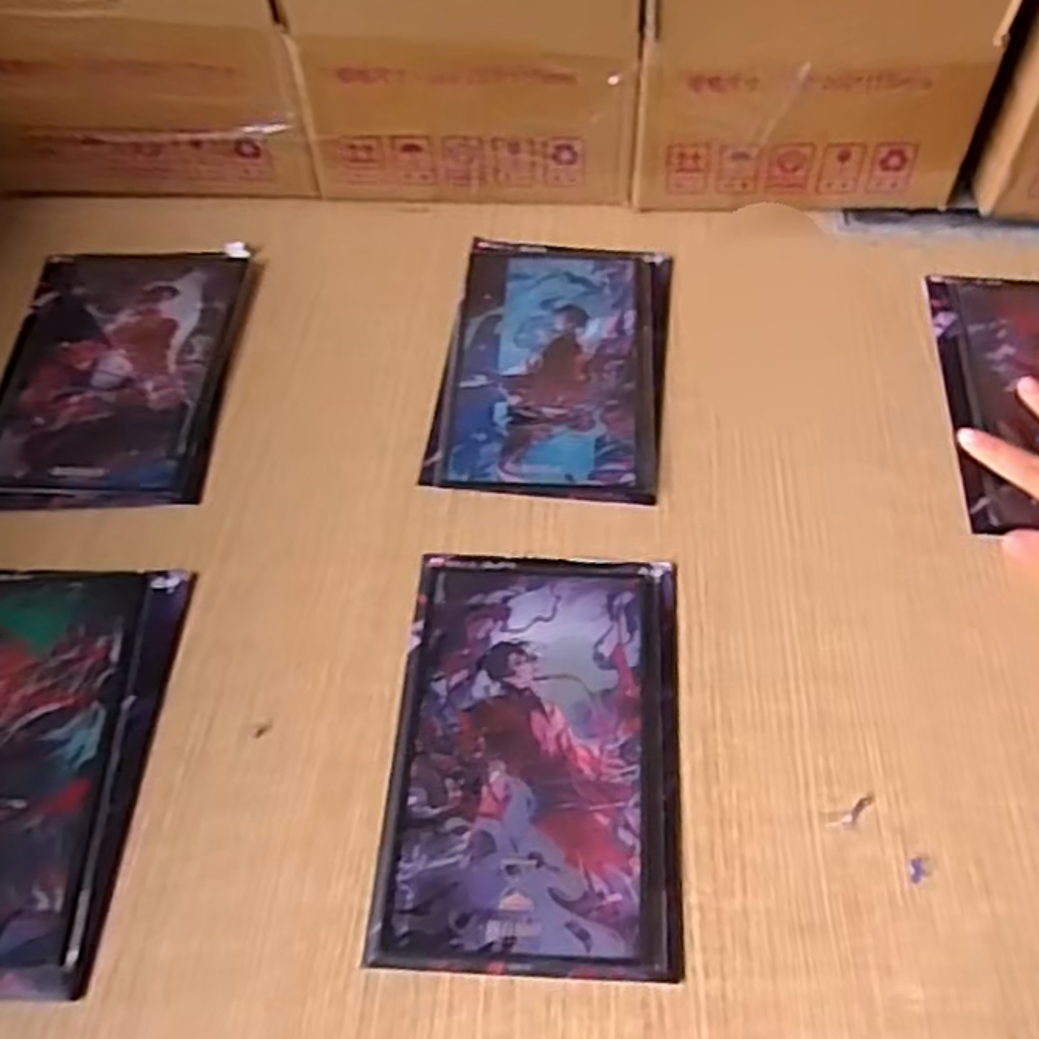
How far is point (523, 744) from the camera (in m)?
0.41
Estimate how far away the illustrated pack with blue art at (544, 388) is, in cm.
54.2
